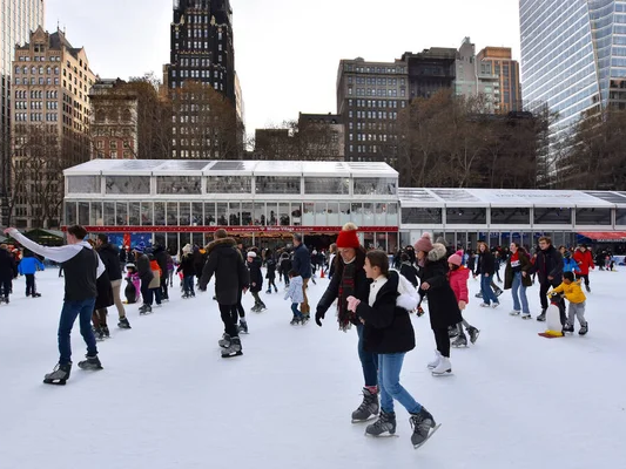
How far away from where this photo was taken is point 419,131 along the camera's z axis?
48907mm

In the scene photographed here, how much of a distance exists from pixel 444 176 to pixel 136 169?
27.8m

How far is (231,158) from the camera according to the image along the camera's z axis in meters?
50.4

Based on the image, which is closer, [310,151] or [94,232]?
[94,232]

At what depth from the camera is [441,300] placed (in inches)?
185

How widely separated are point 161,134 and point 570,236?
34861 mm

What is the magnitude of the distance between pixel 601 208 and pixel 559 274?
32361mm

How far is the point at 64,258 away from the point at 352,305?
3029mm

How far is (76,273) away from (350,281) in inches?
107

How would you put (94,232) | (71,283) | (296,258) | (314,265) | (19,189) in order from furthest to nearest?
(19,189), (94,232), (314,265), (296,258), (71,283)

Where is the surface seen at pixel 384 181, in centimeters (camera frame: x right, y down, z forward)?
(490, -366, 3419)

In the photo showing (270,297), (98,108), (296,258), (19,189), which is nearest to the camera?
(296,258)

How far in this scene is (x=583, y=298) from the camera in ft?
22.6

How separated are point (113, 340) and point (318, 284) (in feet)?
34.2

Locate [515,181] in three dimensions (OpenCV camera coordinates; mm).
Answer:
(21651, -5728, 53496)

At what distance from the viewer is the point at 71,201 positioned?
32.3 meters

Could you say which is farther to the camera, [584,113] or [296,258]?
[584,113]

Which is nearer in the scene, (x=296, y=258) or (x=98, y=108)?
(x=296, y=258)

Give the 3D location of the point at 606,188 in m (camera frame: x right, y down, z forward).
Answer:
(29.28, -4.63, 49.73)

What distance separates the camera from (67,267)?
4.64m

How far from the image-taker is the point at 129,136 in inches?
1771

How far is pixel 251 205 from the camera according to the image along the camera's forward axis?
1321 inches

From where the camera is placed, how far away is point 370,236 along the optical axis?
33727mm
